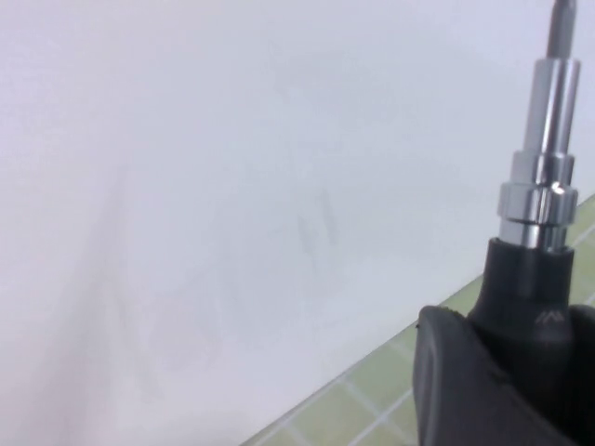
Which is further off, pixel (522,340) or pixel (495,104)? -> pixel (495,104)
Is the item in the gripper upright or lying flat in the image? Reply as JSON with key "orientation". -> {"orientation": "upright"}
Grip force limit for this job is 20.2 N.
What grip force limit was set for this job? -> The grip force limit is 20.2 N.
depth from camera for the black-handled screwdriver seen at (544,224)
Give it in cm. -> 10.5
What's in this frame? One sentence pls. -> A black gripper at the lower right holds a tool with a black handle and a stepped metal shaft, in front of a plain white surface and a strip of green squares with pale lines.
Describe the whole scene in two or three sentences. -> A plain, slightly smudged white surface fills most of the view. Along its slanted lower-right edge there's a pale green area with lighter grid lines, like tiles. At the right, black gripper parts hold a slim tool with a black handle and a silvery shaft that runs out of the top of the frame.
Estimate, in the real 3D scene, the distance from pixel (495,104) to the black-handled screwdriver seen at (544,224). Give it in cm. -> 33.5
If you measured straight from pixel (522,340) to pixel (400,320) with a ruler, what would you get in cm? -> 34.3
